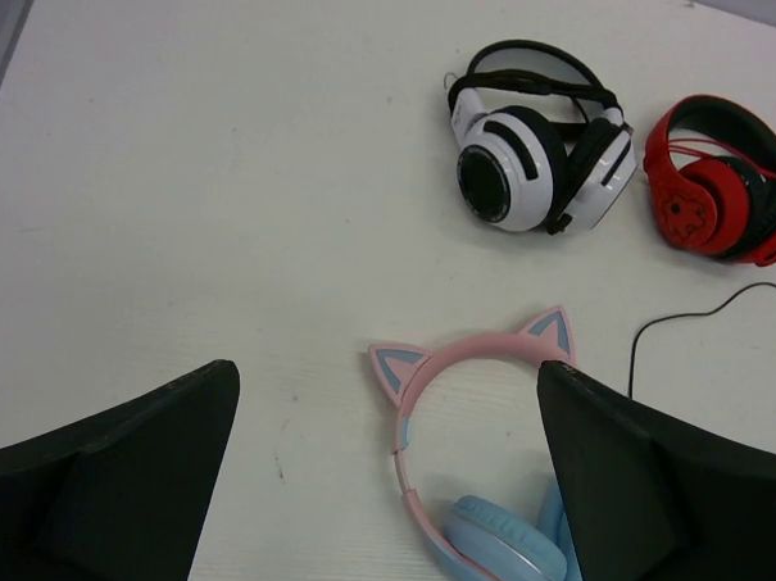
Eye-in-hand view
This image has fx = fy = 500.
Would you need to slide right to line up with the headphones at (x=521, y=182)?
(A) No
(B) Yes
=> B
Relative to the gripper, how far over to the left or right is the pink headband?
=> 0.7 centimeters to the right.
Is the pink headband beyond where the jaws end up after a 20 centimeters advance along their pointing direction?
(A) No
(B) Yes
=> A
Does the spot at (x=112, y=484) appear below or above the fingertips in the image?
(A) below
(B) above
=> A
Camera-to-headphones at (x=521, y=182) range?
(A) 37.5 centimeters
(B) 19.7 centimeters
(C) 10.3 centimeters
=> A
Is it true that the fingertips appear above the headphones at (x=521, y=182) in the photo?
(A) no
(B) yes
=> A
